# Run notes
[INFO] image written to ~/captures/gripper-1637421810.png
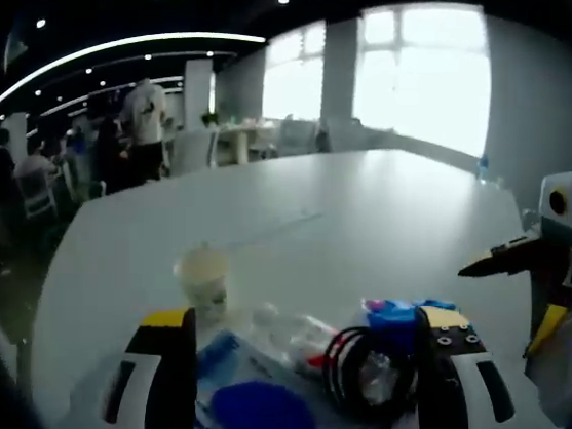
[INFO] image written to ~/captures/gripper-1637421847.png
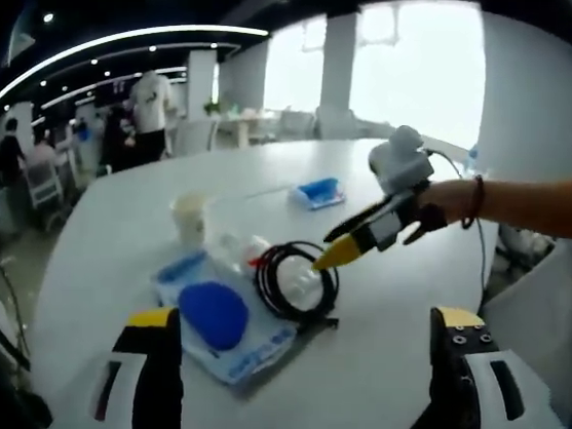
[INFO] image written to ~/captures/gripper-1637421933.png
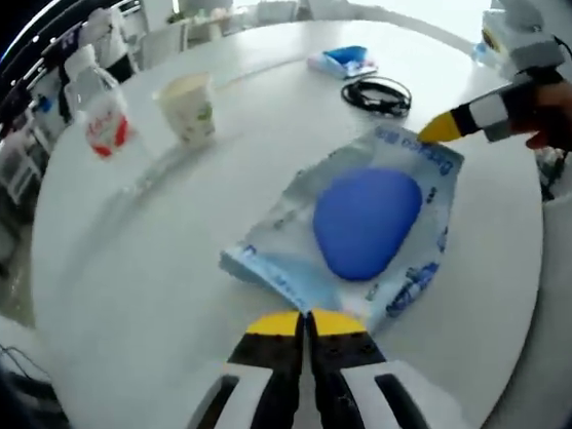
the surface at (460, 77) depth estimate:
42.1 cm
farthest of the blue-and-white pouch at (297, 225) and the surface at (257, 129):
the surface at (257, 129)
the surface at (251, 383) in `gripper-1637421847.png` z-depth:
17.2 cm
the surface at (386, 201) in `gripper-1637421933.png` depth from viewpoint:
15.7 cm
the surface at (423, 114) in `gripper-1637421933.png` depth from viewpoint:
26.1 cm
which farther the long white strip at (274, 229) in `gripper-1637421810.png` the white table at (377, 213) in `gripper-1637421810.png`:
the white table
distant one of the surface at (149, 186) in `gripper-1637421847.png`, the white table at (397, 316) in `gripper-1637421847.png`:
the surface at (149, 186) in `gripper-1637421847.png`
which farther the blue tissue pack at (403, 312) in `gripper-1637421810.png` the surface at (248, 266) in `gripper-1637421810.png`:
the surface at (248, 266) in `gripper-1637421810.png`
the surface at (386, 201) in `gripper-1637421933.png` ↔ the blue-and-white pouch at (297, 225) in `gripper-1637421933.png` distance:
7.2 cm
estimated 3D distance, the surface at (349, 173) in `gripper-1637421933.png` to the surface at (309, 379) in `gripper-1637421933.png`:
15.9 cm
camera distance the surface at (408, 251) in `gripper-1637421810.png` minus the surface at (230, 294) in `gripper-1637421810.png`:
9.3 cm
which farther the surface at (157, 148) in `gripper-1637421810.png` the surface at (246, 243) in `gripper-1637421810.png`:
the surface at (157, 148) in `gripper-1637421810.png`
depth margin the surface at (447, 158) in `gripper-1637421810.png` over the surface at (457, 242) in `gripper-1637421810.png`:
132.0 cm
